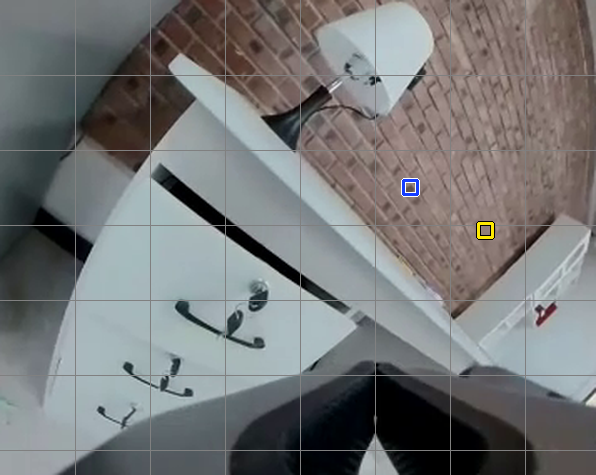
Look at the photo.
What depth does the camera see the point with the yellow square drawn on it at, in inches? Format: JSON {"estimate_in": 47.2}
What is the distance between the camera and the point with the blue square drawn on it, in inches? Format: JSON {"estimate_in": 37.8}
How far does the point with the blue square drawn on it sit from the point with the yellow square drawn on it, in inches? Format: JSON {"estimate_in": 27.0}
